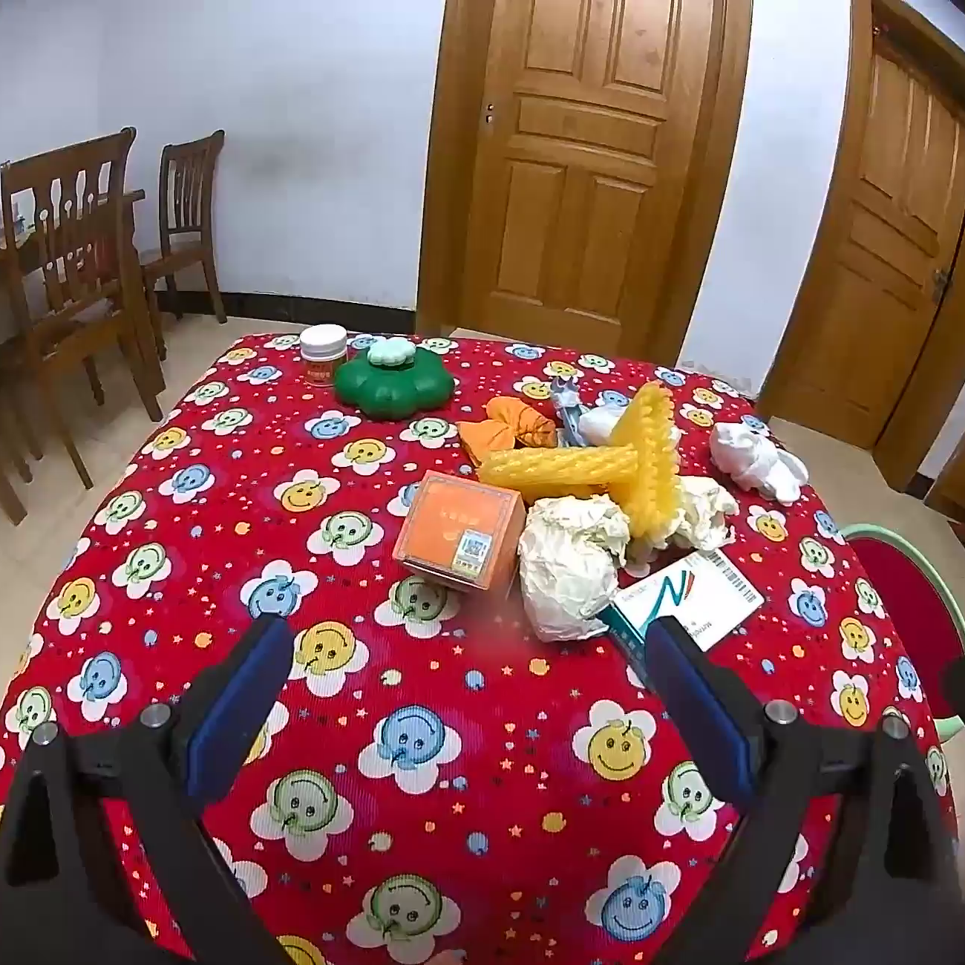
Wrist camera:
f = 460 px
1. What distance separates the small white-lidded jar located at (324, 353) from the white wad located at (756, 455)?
The distance of the small white-lidded jar from the white wad is about 347 millimetres.
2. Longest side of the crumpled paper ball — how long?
Measured along its longest side, the crumpled paper ball is about 64 millimetres.
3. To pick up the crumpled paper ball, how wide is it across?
A grasp on the crumpled paper ball requires a jaw opening of about 43 millimetres.
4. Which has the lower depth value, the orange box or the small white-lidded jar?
Of the orange box and the small white-lidded jar, nearest the camera position is the orange box.
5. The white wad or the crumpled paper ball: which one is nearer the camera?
Comparing the white wad and the crumpled paper ball, the smaller distance from the camera belongs to the crumpled paper ball.
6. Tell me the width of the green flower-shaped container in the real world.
The width of the green flower-shaped container is 88 millimetres.
